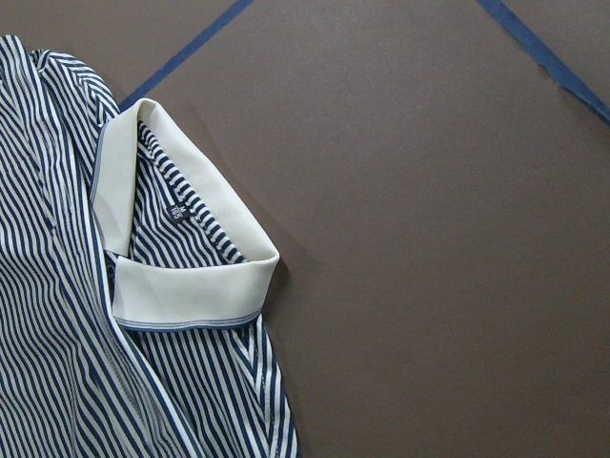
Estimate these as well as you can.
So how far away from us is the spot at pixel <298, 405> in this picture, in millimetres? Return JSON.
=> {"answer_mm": 259}
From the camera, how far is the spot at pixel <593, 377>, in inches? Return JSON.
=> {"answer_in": 8.4}
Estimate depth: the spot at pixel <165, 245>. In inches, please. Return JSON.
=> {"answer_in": 12.0}
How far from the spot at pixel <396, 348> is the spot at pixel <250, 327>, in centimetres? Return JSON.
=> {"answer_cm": 8.9}
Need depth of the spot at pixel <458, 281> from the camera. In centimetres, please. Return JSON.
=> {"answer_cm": 24.2}
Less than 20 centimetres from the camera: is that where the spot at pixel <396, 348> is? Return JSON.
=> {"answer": false}
